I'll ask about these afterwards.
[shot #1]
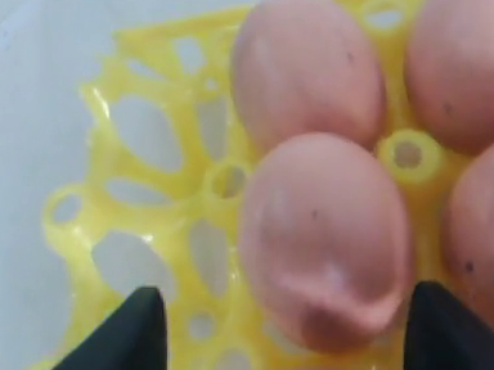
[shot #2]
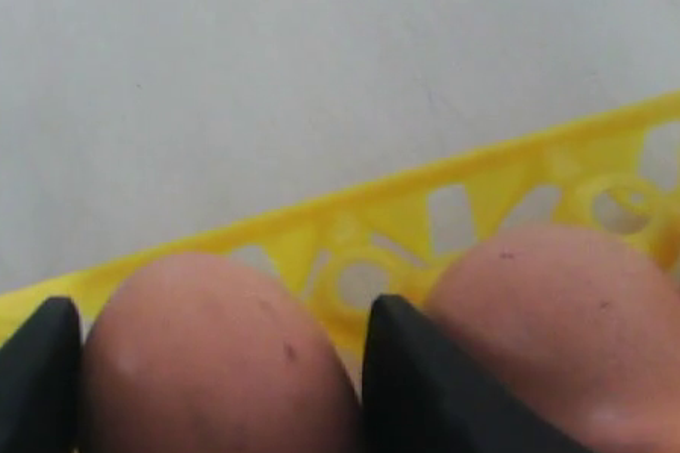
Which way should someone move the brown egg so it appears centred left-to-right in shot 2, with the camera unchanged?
right
